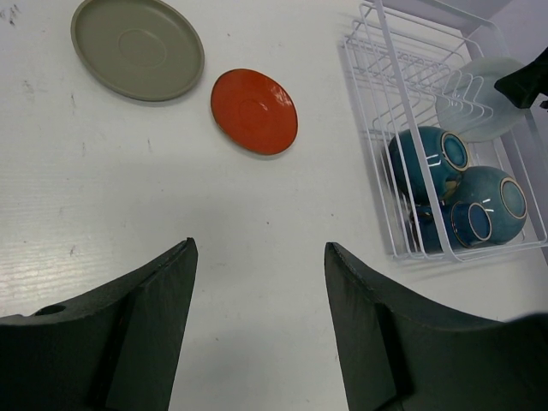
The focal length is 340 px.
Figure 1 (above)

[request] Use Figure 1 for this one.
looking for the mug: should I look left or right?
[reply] right
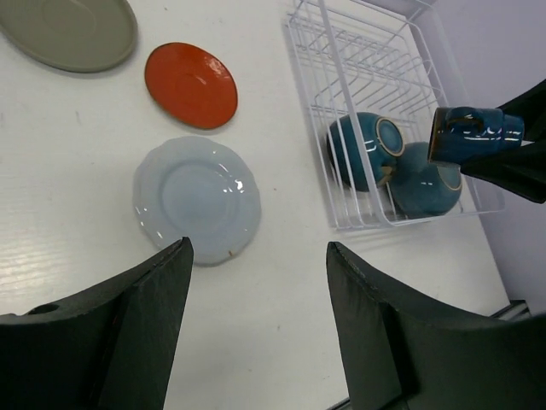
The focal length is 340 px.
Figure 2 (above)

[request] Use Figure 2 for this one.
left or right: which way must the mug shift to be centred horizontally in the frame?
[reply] left
